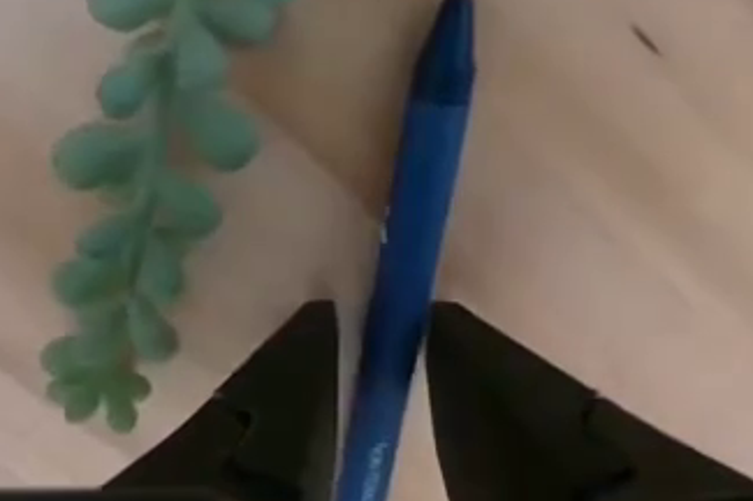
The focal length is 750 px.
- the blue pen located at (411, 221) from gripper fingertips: 0.020 m
